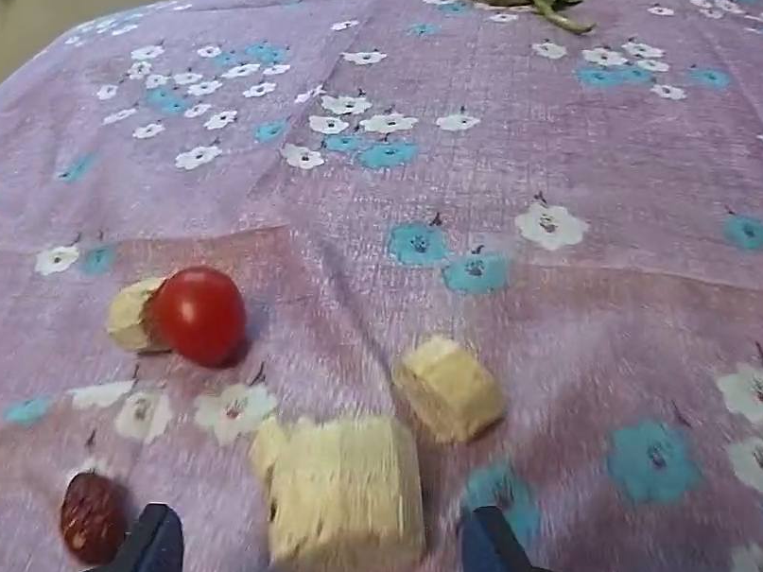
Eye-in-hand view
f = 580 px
Which arrow key, right or left, moves a cursor on this image from the pale banana chunk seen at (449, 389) toward the red tomato seen at (197, 308)? Format: JSON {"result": "left"}
Which of the pale banana chunk or the red tomato seen at (197, 308) does not have the other one to its left, from the camera's view? Format: JSON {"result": "the red tomato"}
Suppose a robot must pull the purple flowered cloth seen at (754, 436), not push it, so it lines up with the image centre. Which side of the purple flowered cloth seen at (754, 436) should the gripper hold, right or left? Format: JSON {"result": "left"}
